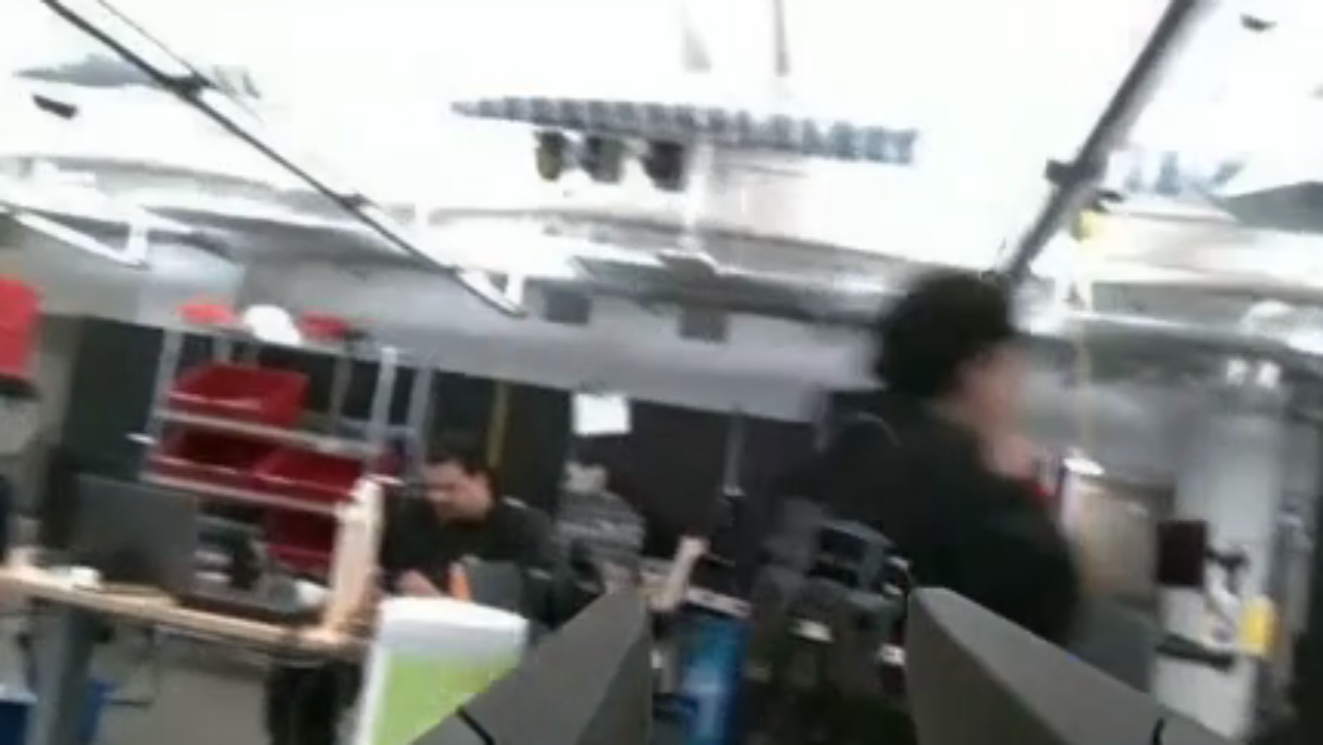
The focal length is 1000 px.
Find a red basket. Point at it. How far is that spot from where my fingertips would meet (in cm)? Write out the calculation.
Where the fingertips would meet: at (786, 642), depth ≈ 11.0 cm
Red basket: at (226, 392), depth ≈ 500.4 cm
Forward = object depth - fingertip depth = 500.4 - 11.0 = 489.4 cm
Right of the fingertips ≈ -237.0 cm
Down from the fingertips ≈ -39.8 cm
Total distance = sqrt(forward^2 + right^2 + down^2) = sqrt(489.4^2 + (-237.0)^2 + (-39.8)^2) = 545.2 cm
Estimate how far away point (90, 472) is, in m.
2.45
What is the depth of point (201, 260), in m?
5.24
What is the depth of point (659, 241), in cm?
496.3
